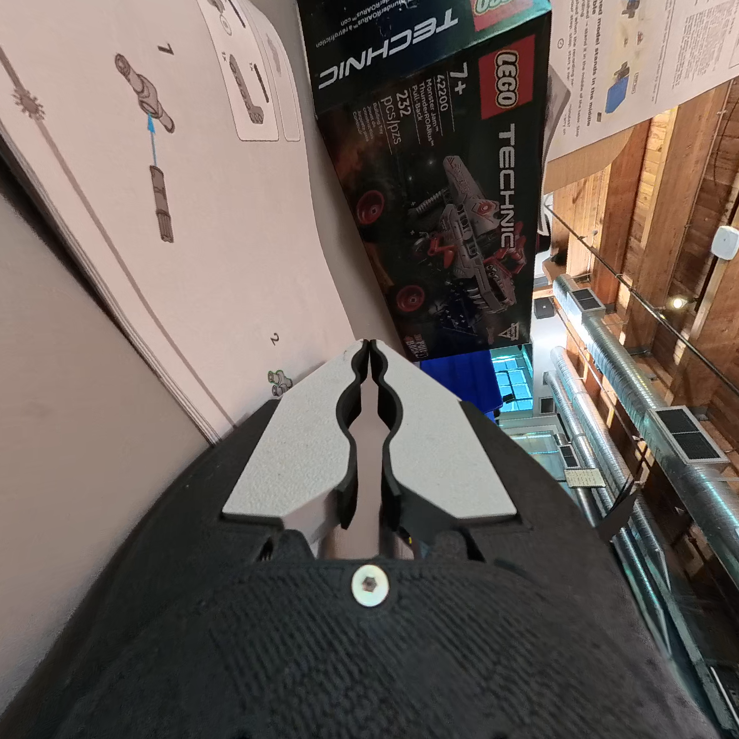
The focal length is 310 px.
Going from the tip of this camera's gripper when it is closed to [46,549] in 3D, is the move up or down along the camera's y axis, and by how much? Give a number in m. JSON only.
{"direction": "down", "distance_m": 0.044}

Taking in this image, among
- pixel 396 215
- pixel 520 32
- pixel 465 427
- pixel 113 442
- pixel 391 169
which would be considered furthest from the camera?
pixel 396 215

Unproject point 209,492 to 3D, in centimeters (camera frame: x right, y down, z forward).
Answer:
(-3.5, 2.7, 6.8)

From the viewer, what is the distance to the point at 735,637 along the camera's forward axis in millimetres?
3447

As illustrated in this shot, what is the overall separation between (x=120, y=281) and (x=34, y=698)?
72mm

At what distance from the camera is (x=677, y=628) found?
12.978 feet

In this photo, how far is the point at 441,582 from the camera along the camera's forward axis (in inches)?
1.97

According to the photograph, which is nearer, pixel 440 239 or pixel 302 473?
pixel 302 473

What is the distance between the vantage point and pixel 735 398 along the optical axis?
10.737 feet

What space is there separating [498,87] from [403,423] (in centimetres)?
21.8

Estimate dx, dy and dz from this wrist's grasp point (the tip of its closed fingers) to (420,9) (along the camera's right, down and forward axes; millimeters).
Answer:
(29, -195, 28)

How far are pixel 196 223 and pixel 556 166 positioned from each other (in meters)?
0.409

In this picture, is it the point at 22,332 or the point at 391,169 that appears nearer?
the point at 22,332

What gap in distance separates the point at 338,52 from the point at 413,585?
278 millimetres

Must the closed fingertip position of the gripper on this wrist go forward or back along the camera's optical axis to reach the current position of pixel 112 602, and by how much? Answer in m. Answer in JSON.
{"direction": "back", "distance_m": 0.102}

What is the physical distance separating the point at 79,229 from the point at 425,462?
87mm

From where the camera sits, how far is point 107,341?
65 millimetres

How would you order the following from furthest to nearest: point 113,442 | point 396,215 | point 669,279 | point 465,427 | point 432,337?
1. point 669,279
2. point 432,337
3. point 396,215
4. point 465,427
5. point 113,442

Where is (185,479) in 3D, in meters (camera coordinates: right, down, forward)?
(-0.042, 0.025, 0.071)

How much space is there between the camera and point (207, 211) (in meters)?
0.092

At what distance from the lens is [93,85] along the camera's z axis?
0.062 m

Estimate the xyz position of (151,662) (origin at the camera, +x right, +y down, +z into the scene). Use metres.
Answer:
(-0.029, 0.039, 0.042)

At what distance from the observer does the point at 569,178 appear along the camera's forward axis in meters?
0.357

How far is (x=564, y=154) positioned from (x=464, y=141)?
0.719ft

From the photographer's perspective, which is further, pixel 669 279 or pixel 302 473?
pixel 669 279

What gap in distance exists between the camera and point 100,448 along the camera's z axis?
6.1 centimetres

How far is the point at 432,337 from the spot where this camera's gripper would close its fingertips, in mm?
213
